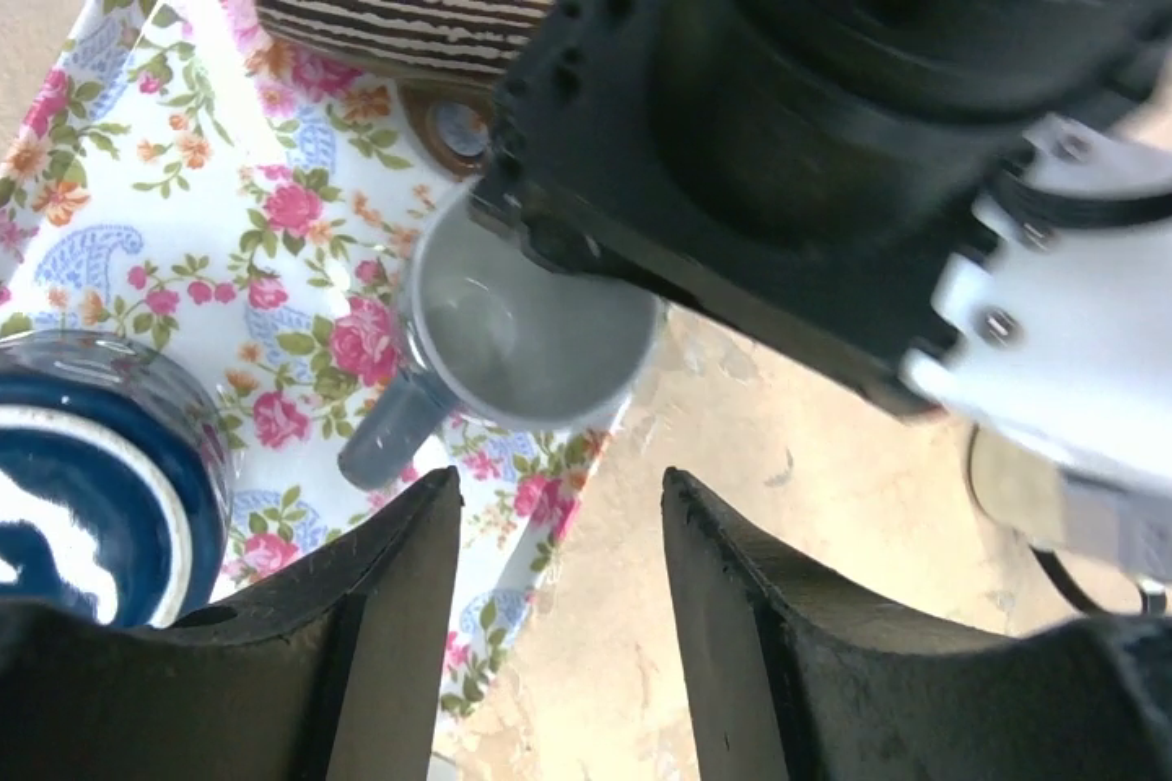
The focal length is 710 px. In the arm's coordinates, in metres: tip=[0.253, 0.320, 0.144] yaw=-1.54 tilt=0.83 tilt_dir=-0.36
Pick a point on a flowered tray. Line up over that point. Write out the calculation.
Flowered tray: at (215, 187)
Spot straight below the gripper: (430, 449)
Error right in the image ~ -0.071 m
Error up in the image ~ 0.090 m
Image right, in the arm's axes = (cos(yaw), sin(yaw)) = (cos(-1.54), sin(-1.54)) = (0.031, -1.000)
Image up, in the arm's axes = (-sin(yaw), cos(yaw)) = (1.000, 0.031)
Move = error right * image right + error up * image up = -0.071 * (0.031, -1.000) + 0.090 * (1.000, 0.031) = (0.088, 0.074) m
Goal = tip + move = (0.253, 0.320) + (0.088, 0.074) = (0.341, 0.394) m
Length of the move = sqrt(0.088**2 + 0.074**2) = 0.115 m
Already lined up (within 0.02 m)? 0.115 >= 0.02, so no
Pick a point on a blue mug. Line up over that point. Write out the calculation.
Blue mug: at (48, 464)
Spot straight below the gripper: (430, 449)
Error right in the image ~ -0.100 m
Error up in the image ~ 0.012 m (as if seen from straight overhead; perspective puts the point's pixel below the landing spot)
Image right, in the arm's axes = (cos(yaw), sin(yaw)) = (cos(-1.54), sin(-1.54)) = (0.031, -1.000)
Image up, in the arm's axes = (-sin(yaw), cos(yaw)) = (1.000, 0.031)
Move = error right * image right + error up * image up = -0.100 * (0.031, -1.000) + 0.012 * (1.000, 0.031) = (0.009, 0.100) m
Goal = tip + move = (0.253, 0.320) + (0.009, 0.100) = (0.262, 0.420) m
Length of the move = sqrt(0.009**2 + 0.100**2) = 0.100 m
Already lined up (within 0.02 m)? 0.100 >= 0.02, so no
